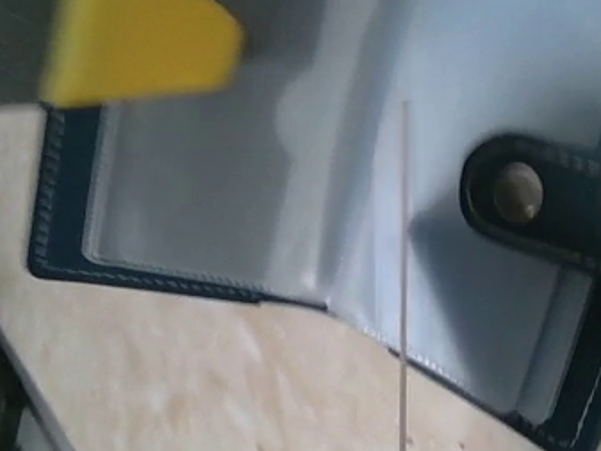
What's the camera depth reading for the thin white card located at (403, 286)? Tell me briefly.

16.8 cm, roughly.

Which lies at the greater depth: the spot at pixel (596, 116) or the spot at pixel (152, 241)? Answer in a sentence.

My answer is the spot at pixel (152, 241).

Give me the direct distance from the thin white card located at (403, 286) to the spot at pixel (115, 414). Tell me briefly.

About 17.3 cm.

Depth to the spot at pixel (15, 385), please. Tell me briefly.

Depth: 37.4 cm.

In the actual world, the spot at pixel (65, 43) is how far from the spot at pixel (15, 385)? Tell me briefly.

Around 28.2 cm.

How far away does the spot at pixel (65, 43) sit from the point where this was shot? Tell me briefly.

13.6 cm, roughly.

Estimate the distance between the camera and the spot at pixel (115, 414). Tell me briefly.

29.6 cm from the camera.

